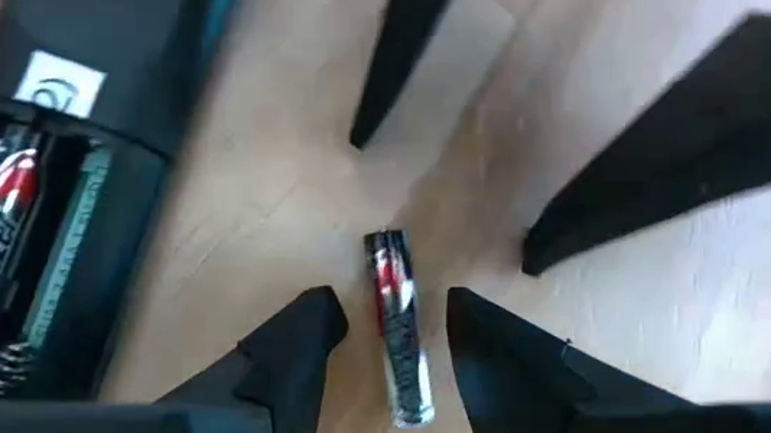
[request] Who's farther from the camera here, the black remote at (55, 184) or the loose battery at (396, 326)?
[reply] the loose battery
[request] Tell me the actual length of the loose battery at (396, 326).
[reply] 44 mm
